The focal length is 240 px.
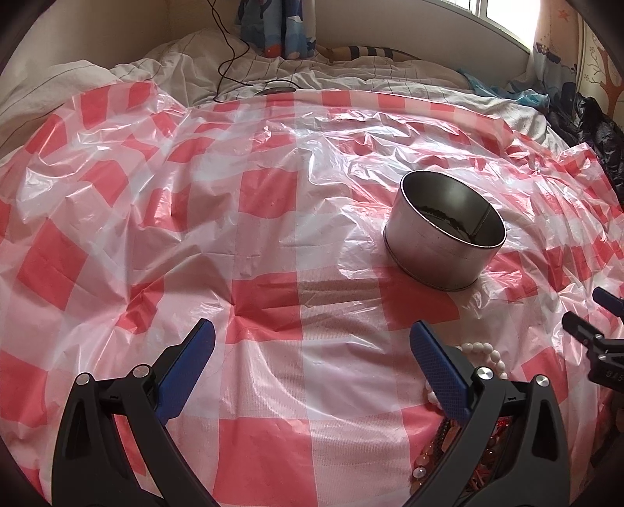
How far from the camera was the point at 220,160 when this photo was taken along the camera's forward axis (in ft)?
0.80

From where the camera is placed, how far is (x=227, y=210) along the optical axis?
7.54 inches

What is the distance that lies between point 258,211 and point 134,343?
0.15 meters

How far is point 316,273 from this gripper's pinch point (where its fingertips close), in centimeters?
4.7

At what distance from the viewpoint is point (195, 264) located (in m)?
0.17

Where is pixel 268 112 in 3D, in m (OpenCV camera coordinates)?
(-0.075, -0.258, 0.380)

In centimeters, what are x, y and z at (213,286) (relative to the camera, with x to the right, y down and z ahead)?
(-7.4, 2.5, 17.3)

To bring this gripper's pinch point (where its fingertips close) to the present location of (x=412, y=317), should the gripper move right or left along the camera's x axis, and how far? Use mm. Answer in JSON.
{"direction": "right", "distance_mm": 71}

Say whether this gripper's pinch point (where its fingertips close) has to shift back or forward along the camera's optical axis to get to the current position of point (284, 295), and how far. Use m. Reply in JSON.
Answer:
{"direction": "forward", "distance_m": 0.037}

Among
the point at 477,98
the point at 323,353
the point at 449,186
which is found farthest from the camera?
the point at 477,98

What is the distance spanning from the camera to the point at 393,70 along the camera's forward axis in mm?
585

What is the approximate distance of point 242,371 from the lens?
0.13 m

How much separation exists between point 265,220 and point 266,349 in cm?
10.3

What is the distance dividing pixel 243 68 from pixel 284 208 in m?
0.62

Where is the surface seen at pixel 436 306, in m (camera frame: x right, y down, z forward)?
(0.092, 0.038, 0.155)

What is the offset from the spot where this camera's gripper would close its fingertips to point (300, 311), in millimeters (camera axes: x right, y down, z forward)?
(-6, 4, 30)

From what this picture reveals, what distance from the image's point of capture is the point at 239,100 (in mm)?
422

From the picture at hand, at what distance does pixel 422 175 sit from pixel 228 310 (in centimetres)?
20.0

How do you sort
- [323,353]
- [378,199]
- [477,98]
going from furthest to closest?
[477,98] → [378,199] → [323,353]

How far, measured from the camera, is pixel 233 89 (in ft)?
1.66

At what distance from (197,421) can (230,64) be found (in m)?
0.78

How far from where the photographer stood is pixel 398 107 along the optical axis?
393 millimetres

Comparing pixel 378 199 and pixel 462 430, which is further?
pixel 378 199

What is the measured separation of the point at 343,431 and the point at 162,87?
0.65m

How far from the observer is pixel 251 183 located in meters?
0.21

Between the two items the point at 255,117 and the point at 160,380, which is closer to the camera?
the point at 160,380

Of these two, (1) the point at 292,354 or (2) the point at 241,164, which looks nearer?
(1) the point at 292,354
